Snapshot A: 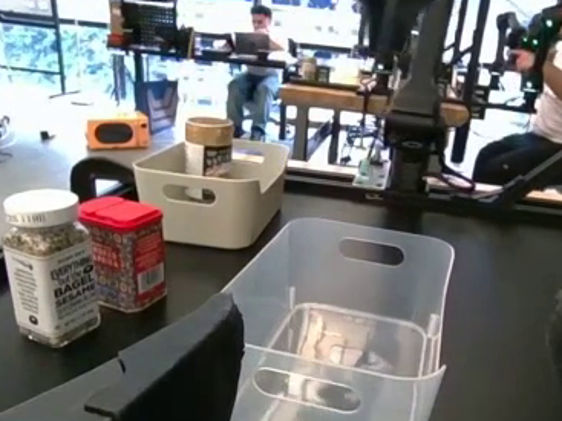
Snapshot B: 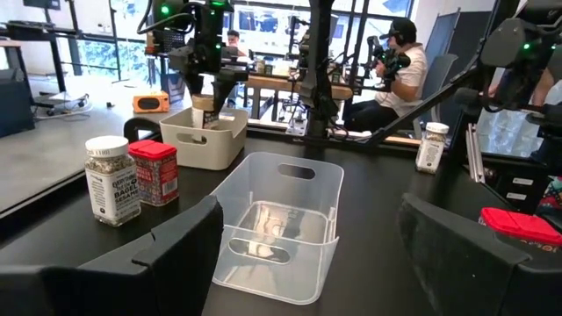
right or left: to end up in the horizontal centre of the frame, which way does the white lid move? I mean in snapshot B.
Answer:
Right.
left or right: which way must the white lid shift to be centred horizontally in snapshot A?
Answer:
Right.
